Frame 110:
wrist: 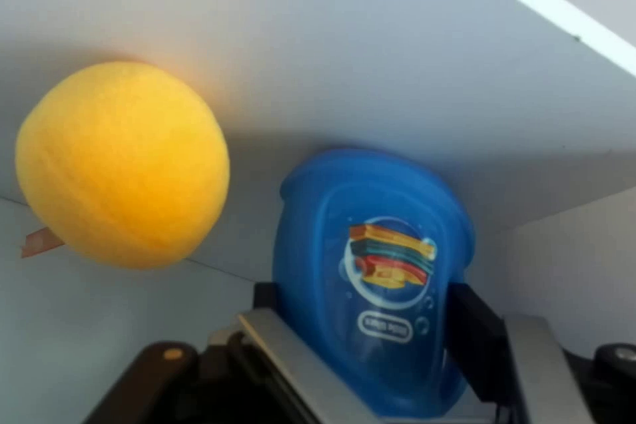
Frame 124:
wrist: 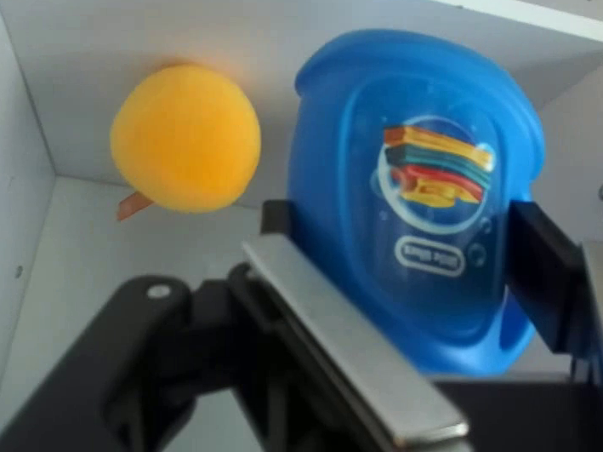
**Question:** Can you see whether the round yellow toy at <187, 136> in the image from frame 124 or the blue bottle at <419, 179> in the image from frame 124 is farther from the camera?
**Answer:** round yellow toy

